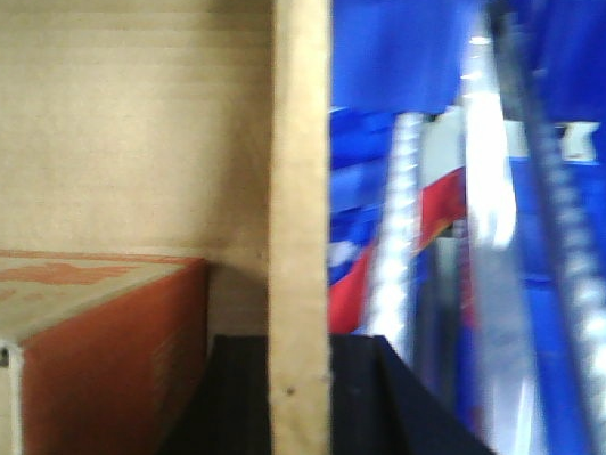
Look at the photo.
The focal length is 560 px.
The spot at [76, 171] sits 252 millimetres from the camera.
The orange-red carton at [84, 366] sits 156 millimetres from the camera.
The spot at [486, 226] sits 559 millimetres from the camera.
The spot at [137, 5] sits 251 millimetres from the camera.
